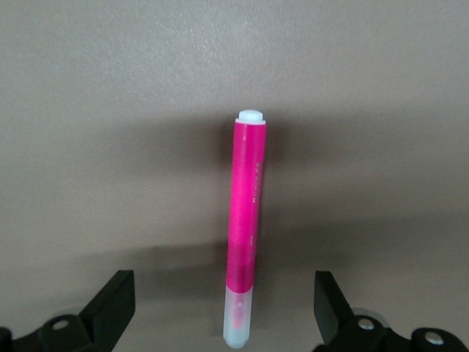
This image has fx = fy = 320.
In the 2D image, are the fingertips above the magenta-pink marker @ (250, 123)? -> no
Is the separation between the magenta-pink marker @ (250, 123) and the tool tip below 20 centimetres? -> yes
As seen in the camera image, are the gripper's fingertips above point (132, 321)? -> yes
